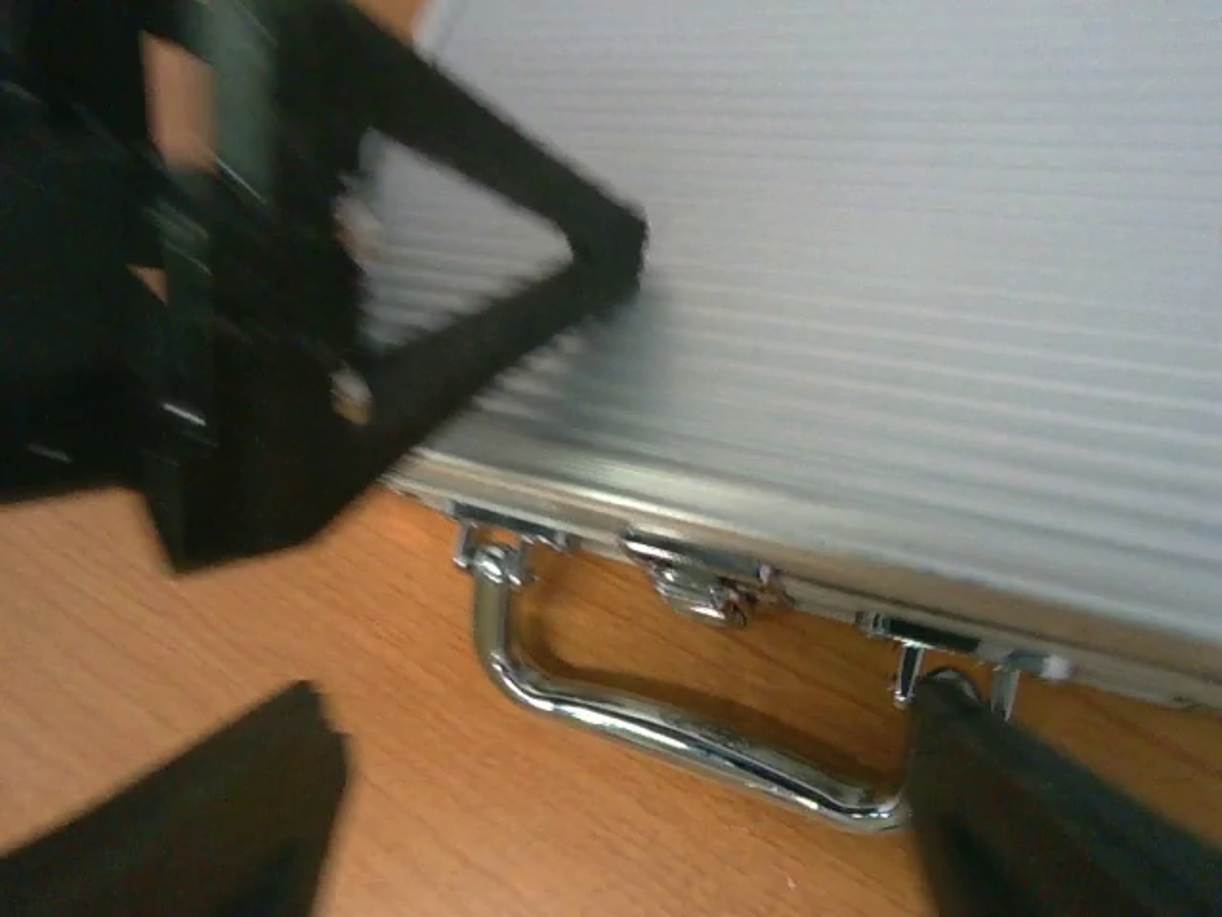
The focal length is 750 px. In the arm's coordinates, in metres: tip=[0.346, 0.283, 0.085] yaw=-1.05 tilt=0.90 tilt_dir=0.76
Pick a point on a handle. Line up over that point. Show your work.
Handle: pixel (669, 736)
Where the gripper would land: (718, 747)
Error right in the image ≈ -0.011 m
Error up in the image ≈ 0.002 m
Image right, in the arm's axes = (cos(yaw), sin(yaw)) = (cos(-1.05), sin(-1.05)) = (0.498, -0.867)
Image up, in the arm's axes = (-sin(yaw), cos(yaw)) = (0.867, 0.498)
Move = error right × image right + error up × image up = -0.011 × (0.498, -0.867) + 0.002 × (0.867, 0.498) = (-0.004, 0.011) m
New position = tip + move = (0.346, 0.283) + (-0.004, 0.011) = (0.342, 0.294) m
Length of the move = √((-0.004)² + 0.011²) = 0.012 m
Lined up before the move (within 0.02 m)? 0.012 < 0.02, so yes
